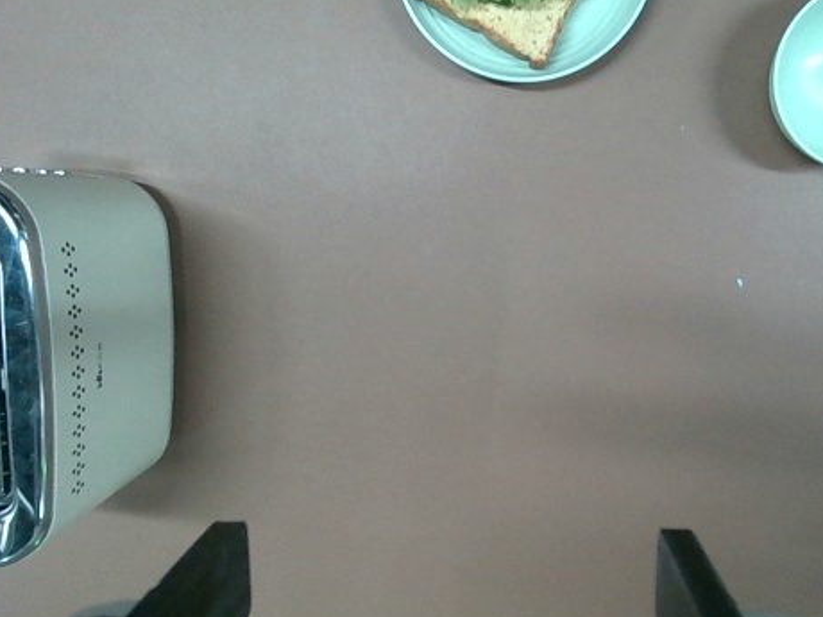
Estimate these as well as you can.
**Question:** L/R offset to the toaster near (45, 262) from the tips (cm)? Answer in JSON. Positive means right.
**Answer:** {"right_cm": -26.0}

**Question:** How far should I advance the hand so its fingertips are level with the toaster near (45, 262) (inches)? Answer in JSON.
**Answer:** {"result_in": 10.0}

